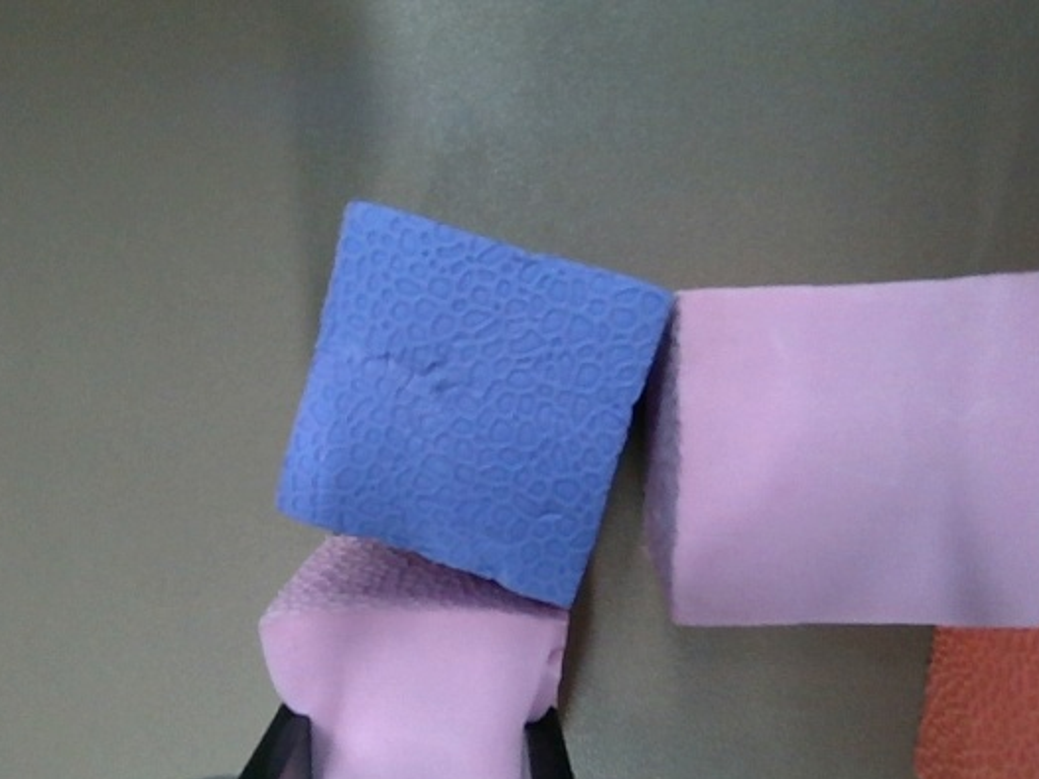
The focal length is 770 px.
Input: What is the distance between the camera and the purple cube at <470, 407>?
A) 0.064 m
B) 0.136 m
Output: B
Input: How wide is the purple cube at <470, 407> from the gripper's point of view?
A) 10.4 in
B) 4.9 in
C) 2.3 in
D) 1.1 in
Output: C
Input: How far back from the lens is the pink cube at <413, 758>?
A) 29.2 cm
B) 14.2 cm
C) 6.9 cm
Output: B
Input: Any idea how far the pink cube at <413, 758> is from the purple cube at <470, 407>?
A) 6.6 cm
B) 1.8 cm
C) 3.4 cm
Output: A
